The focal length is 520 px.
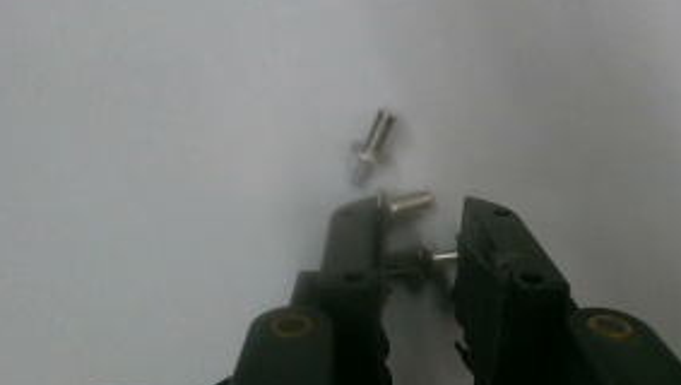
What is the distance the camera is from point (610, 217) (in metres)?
0.110

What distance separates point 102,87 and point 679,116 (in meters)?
0.129

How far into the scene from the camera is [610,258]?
108mm

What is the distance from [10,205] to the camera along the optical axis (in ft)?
0.394

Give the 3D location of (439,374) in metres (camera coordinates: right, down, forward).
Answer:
(0.021, 0.038, 0.108)

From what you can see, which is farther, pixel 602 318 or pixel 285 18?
pixel 285 18

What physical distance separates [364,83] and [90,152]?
0.063 m

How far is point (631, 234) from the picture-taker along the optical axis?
0.109m

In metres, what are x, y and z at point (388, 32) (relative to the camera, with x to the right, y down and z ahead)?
(0.011, -0.036, 0.120)

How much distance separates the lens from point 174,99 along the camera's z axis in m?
0.121

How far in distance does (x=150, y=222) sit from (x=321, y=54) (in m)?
0.053

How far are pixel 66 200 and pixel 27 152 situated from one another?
1.5cm

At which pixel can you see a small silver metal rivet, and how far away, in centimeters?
(424,258), 11.1 centimeters

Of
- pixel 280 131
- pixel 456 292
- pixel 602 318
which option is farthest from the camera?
pixel 280 131

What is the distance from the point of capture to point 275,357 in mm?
64

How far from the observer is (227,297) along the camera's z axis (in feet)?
0.372

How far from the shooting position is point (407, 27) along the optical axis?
0.392ft

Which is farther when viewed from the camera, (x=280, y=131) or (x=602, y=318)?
(x=280, y=131)
